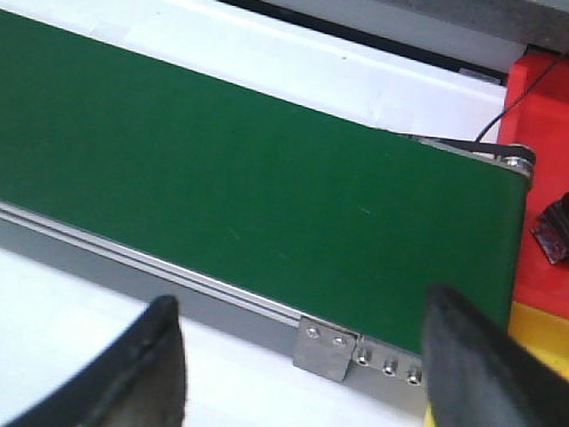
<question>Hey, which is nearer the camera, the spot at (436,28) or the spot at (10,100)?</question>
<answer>The spot at (10,100).</answer>
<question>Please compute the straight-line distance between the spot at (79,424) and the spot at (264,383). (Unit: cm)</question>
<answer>About 31.1 centimetres.</answer>
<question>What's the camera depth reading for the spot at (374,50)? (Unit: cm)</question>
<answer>About 54.7 centimetres.</answer>
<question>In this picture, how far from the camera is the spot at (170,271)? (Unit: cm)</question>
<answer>About 34.2 centimetres.</answer>
